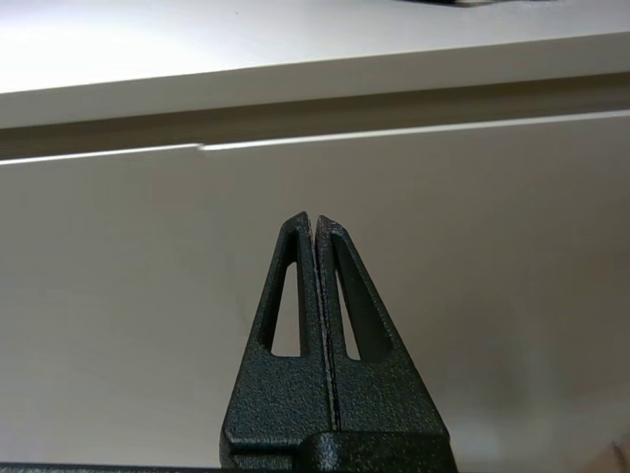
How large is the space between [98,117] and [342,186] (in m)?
0.176

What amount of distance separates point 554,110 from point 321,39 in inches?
6.27

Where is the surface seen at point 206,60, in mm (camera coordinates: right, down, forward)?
(-70, -113, 268)

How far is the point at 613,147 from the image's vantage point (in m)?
0.306

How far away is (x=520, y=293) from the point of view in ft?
1.332

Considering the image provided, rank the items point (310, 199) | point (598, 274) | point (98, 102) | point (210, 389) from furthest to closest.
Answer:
point (210, 389), point (598, 274), point (310, 199), point (98, 102)

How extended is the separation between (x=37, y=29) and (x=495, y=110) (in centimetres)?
36.7

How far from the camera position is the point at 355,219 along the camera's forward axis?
1.112 ft

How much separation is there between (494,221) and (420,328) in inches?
5.64

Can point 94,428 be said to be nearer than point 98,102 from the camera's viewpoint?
No

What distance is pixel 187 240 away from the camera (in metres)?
0.348

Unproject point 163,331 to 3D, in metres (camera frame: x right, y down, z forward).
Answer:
(-0.159, 0.099, 0.432)

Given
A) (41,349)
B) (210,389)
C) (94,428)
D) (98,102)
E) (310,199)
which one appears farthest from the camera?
(94,428)

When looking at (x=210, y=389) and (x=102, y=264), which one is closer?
(x=102, y=264)

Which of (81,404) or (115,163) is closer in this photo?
(115,163)

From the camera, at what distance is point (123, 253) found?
0.356 m

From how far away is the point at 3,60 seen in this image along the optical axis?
29.5cm

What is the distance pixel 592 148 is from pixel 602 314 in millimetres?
201

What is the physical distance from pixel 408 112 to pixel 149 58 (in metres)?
0.178

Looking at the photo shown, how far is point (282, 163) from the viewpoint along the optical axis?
0.993 ft

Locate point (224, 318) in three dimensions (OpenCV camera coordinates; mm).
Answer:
(-92, 82, 419)

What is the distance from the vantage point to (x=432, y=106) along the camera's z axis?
290 millimetres

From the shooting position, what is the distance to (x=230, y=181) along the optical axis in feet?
1.020
